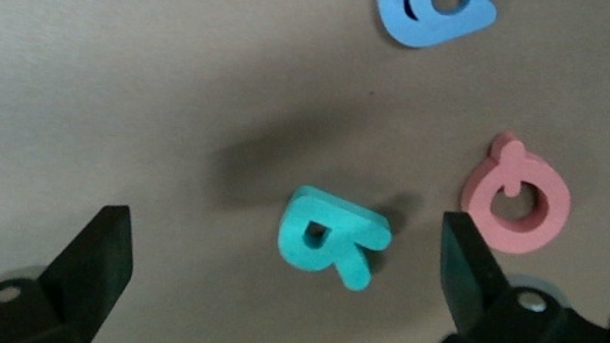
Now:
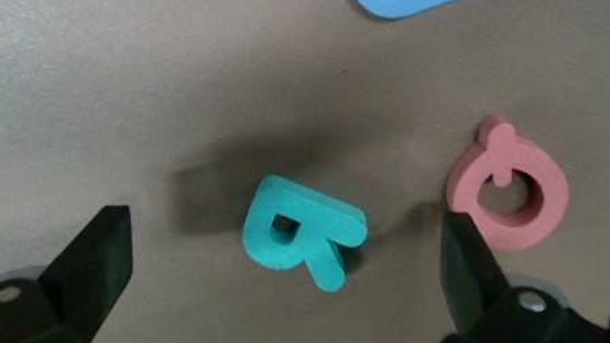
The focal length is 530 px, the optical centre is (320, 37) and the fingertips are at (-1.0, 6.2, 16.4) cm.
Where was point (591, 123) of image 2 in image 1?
[592, 142]
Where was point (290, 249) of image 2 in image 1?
[321, 253]
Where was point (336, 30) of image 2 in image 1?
[364, 55]
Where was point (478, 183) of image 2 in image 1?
[491, 192]
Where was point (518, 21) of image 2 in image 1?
[528, 49]
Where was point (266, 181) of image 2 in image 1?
[300, 191]
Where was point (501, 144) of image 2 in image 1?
[512, 159]
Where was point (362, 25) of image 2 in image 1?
[389, 51]
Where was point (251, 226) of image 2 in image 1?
[286, 231]
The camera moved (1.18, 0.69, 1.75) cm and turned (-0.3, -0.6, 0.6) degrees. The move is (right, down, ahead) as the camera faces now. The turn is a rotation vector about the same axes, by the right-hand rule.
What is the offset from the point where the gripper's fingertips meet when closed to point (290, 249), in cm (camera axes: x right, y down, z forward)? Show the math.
In image 1: (321, 253)
Lens distortion: small
Corrected for the turn = (321, 253) rotated by (0.3, 0.6, -0.6) degrees = (329, 250)
Disparity in x = 329 - 290 = 39 px
Pixels from centre = 329 - 320 = 9 px
Depth = (focal length * move right - pixels from centre * move ahead) / disparity = (530 * 1.18 - 9 * 1.75) / 39 = (625.4 - 15.75) / 39 = 609.65 / 39 = 15.6 cm
Right of the camera = (x - centre x) * depth / focal length = (290 - 320) * 15.6 / 530 = -0.9 cm
Down from the camera = (y - centre y) * depth / focal length = (249 - 37) * 15.6 / 530 = 6.2 cm
From the fingertips = (right, down, depth) - fingertips = (-0.9, 6.2, 15.6) - (-1.0, 6.2, 16.4) = (0.1, 0.0, -0.8) cm
Between the fingers? yes
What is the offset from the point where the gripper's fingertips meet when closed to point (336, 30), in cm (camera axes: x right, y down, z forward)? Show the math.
In image 1: (364, 55)
Lens distortion: small
Corrected for the turn = (364, 55) rotated by (0.3, 0.6, -0.6) degrees = (370, 52)
Disparity in x = 370 - 336 = 34 px
Pixels from centre = 370 - 320 = 50 px
Depth = (focal length * move right - pixels from centre * move ahead) / disparity = (530 * 1.18 - 50 * 1.75) / 34 = (625.4 - 87.5) / 34 = 537.9 / 34 = 15.8 cm
Right of the camera = (x - centre x) * depth / focal length = (336 - 320) * 15.8 / 530 = 0.5 cm
Down from the camera = (y - centre y) * depth / focal length = (30 - 37) * 15.8 / 530 = -0.2 cm
From the fingertips = (right, down, depth) - fingertips = (0.5, -0.2, 15.8) - (-1.0, 6.2, 16.4) = (1.5, -6.4, -0.6) cm
Between the fingers? no
